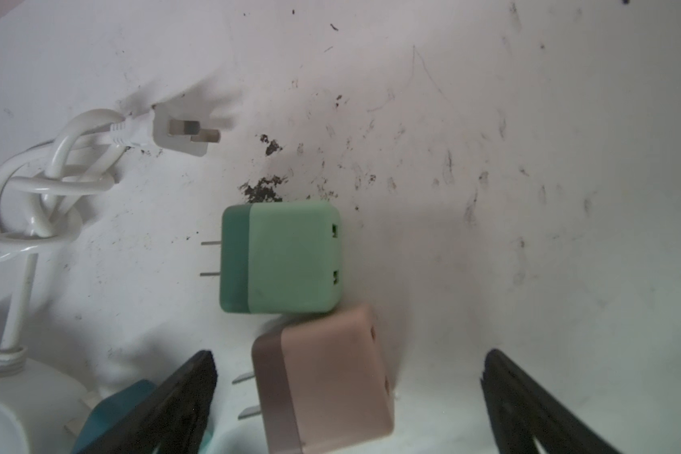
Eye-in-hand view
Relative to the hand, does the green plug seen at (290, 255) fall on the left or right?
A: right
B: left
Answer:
B
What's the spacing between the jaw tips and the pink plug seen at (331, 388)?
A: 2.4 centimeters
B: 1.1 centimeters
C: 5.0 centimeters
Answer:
B
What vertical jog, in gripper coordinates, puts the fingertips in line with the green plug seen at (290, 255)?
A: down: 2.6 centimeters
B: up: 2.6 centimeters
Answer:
B
